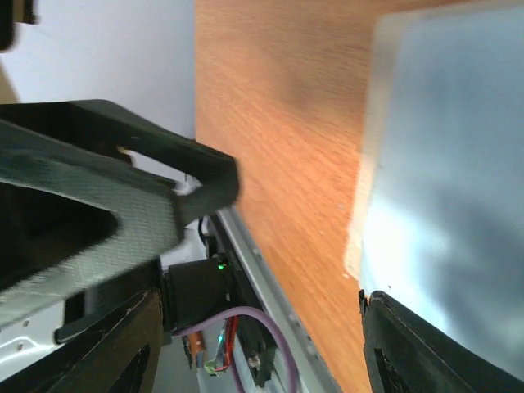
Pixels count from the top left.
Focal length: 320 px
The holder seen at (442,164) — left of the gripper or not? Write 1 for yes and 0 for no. 0
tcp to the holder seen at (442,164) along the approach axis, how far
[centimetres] The holder seen at (442,164): 2.2 cm.
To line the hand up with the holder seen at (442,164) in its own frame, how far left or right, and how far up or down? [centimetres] Move the gripper 5.5 cm to the right and 3.8 cm up.
